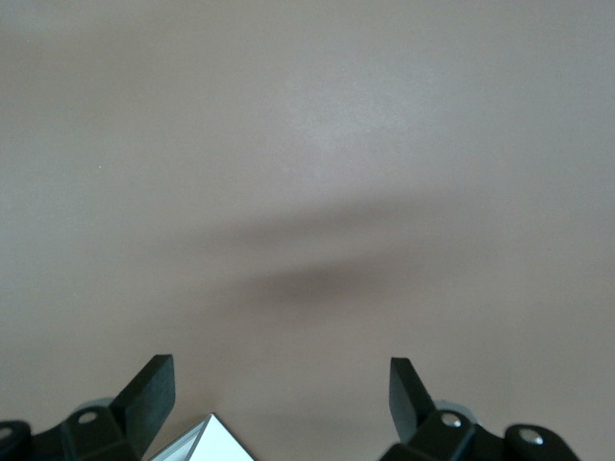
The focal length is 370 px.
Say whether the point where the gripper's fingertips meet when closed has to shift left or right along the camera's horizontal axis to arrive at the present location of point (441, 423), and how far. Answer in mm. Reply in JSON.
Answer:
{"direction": "right", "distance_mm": 48}

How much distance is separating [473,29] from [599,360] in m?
0.399

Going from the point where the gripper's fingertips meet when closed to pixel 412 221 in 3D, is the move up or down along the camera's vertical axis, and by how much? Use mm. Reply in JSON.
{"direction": "up", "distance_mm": 72}

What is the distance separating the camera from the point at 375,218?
16.53 inches

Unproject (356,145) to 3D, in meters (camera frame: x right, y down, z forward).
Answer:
(0.051, -0.095, 0.407)

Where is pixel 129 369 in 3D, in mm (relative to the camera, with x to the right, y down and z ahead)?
(-235, 179, 479)

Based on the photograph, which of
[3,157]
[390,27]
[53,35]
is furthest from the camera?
[3,157]

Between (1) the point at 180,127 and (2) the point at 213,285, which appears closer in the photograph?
(1) the point at 180,127

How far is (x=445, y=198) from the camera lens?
1.345ft

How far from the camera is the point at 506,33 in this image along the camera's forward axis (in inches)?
14.79

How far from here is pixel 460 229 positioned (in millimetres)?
415

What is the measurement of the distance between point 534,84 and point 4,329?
27.57 inches

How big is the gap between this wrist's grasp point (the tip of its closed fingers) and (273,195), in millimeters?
281

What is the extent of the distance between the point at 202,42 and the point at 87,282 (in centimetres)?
32.0

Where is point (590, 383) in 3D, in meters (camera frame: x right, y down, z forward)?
(0.331, 0.179, 0.434)

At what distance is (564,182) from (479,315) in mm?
172

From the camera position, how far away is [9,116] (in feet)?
1.414

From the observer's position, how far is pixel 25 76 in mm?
422

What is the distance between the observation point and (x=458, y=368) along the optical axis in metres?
0.444

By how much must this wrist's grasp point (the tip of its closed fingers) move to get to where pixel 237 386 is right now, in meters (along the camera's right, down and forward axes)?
(-0.081, 0.137, 0.308)

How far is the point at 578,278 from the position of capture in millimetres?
414

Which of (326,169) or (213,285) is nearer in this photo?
(326,169)

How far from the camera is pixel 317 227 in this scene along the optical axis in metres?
0.427

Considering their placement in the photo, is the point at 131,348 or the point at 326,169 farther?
the point at 131,348

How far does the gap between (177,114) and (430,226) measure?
31.0 cm

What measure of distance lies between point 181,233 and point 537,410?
0.479 metres

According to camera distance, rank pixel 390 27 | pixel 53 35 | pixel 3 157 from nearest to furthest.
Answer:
pixel 390 27 < pixel 53 35 < pixel 3 157
